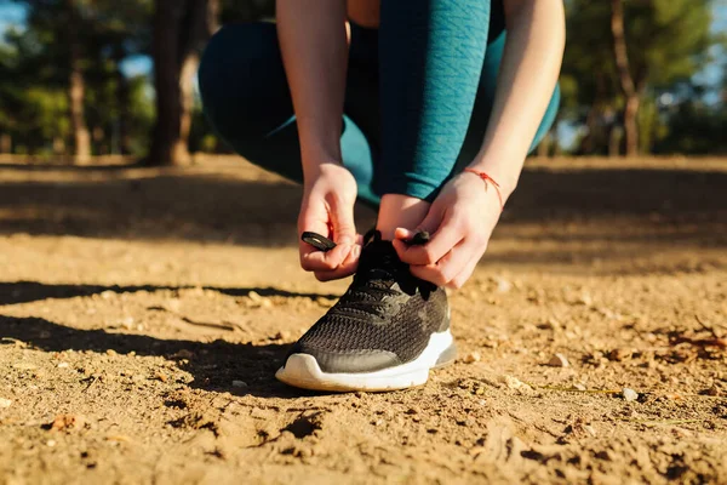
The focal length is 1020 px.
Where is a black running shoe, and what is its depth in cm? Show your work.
Position in the image: (375, 331)
Edge pixels: (292, 384), (440, 287)
Size in pixels = √((440 − 292)² + (384 − 287)²) = 177 px
Physical size ≈ 16.3 cm
Distance = focal length × physical size / size in pixels = 1020 × 16.3 / 177 = 93.9 cm
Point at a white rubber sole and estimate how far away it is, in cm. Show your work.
Position in the image: (367, 381)
Edge pixels: (279, 380), (447, 361)
Size in pixels = √((447 − 279)² + (380 − 361)²) = 169 px
Physical size ≈ 15.0 cm
Distance = focal length × physical size / size in pixels = 1020 × 15.0 / 169 = 90.5 cm
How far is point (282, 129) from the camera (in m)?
1.235
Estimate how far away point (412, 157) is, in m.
0.975
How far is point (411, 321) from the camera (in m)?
0.958
